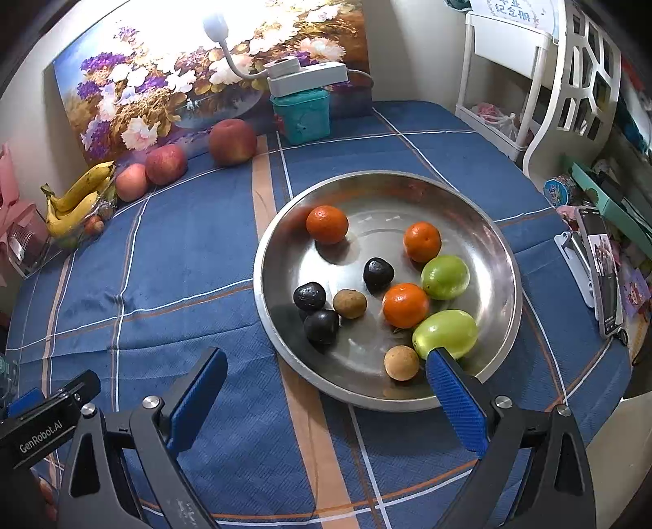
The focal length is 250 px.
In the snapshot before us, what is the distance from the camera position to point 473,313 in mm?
193

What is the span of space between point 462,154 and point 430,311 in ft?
0.962

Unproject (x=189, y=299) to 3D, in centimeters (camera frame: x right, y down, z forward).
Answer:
(-13.8, 2.0, 22.7)

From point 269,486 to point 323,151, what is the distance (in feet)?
1.306

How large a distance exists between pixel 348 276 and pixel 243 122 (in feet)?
0.939

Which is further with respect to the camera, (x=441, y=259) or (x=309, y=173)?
(x=309, y=173)

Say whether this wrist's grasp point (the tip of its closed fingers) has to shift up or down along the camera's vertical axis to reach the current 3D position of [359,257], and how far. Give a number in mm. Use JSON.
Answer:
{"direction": "up", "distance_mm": 58}

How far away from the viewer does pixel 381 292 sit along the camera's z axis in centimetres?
21.6

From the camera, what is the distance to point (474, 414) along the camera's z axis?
2.42 inches

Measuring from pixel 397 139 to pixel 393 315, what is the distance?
0.311 m

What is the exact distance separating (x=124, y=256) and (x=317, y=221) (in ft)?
0.921

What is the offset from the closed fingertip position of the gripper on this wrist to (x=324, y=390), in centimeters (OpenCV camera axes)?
(-0.2, 3.4, 1.9)

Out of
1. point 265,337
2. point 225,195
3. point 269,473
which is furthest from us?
point 225,195

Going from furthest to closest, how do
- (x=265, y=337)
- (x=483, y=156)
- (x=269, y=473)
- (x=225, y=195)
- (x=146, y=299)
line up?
(x=483, y=156) > (x=225, y=195) > (x=146, y=299) > (x=265, y=337) > (x=269, y=473)

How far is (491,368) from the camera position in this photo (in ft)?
0.456

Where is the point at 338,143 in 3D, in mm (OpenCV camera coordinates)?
(20, -210, 344)

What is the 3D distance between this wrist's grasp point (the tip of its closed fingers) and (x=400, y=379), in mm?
73

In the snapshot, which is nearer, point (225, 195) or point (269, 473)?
point (269, 473)

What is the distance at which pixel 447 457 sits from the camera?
0.137 meters

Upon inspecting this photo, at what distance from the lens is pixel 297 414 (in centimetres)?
16.8

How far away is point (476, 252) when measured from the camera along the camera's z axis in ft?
0.714

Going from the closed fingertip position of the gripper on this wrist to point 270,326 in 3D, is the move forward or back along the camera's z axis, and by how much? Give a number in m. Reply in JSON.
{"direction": "forward", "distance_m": 0.044}

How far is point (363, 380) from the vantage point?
0.562 ft

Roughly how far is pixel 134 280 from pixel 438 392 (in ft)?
1.084

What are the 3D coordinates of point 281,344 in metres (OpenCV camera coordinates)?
(-0.030, 0.045, 0.166)

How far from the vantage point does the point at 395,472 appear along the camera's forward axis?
0.137 m

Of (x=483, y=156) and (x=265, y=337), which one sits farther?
(x=483, y=156)
